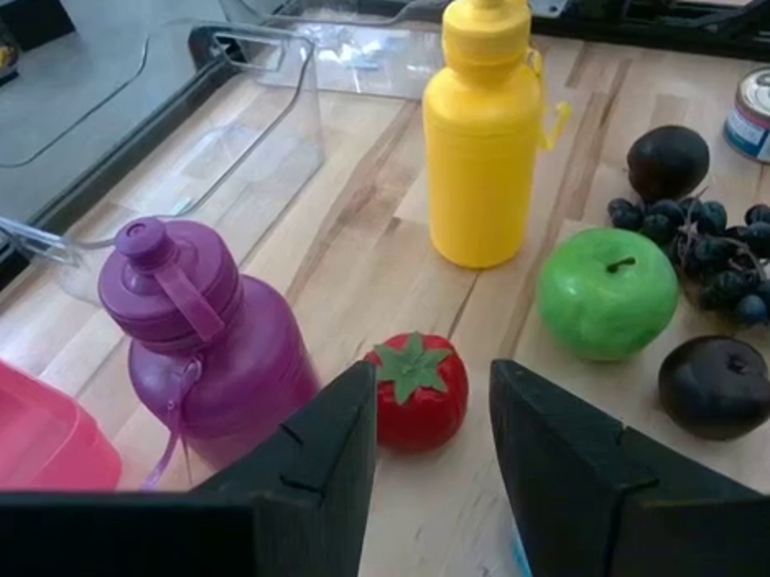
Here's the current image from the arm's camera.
A person stands across from the camera looking straight at it. To that person, is the purple bottle at pixel column 208, row 337 on the right or left side of the green apple? Answer: right
Moving straight from the camera at a steady speed, which of the green apple or the purple bottle at pixel column 208, row 337 would be reached sooner? Answer: the purple bottle
Dragging a cursor across the photo from the right edge to the left edge, which would it pass first, the purple bottle at pixel column 208, row 337 or the green apple? Answer: the green apple
